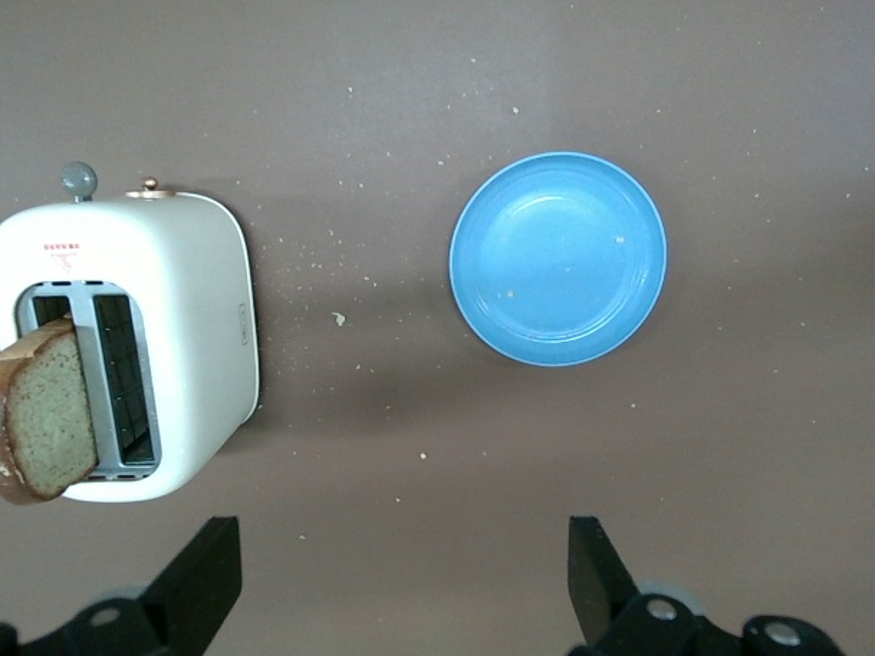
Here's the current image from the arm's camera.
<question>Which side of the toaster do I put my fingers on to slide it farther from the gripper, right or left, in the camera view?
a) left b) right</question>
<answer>b</answer>
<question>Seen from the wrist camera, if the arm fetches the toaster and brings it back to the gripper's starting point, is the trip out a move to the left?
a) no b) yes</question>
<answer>b</answer>
